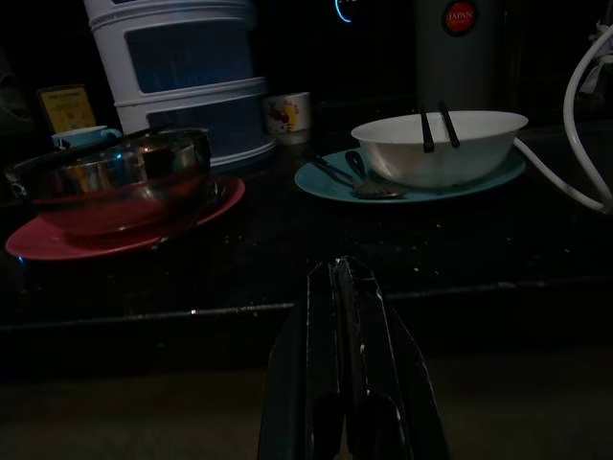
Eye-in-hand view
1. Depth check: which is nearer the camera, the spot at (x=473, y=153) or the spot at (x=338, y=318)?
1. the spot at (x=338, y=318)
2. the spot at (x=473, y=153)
1. the spot at (x=338, y=318)
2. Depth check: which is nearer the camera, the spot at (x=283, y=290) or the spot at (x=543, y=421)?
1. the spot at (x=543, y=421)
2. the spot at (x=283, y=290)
2. the spot at (x=283, y=290)
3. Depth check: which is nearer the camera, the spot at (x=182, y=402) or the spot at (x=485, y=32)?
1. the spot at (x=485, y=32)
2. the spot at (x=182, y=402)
2. the spot at (x=182, y=402)
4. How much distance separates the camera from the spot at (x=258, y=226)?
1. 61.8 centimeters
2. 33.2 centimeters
2. 33.2 centimeters
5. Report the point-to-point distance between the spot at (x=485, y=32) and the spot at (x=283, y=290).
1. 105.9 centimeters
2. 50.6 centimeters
2. 50.6 centimeters
